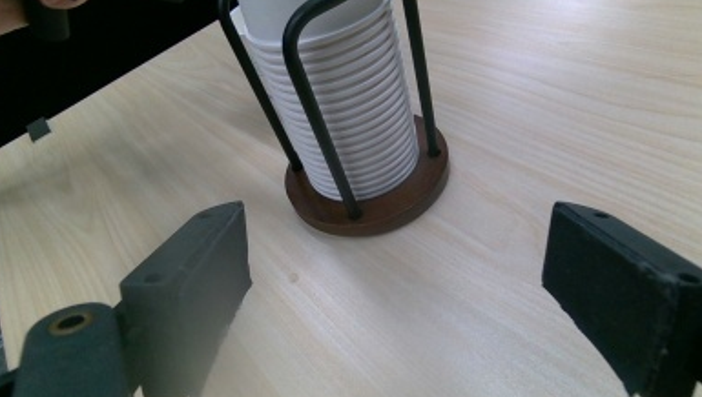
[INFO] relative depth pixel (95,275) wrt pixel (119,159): -0.091 m.
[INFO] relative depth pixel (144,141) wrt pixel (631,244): 0.296 m.
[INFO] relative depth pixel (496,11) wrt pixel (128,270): 0.097 m.
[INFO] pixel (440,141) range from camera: 0.247 m.
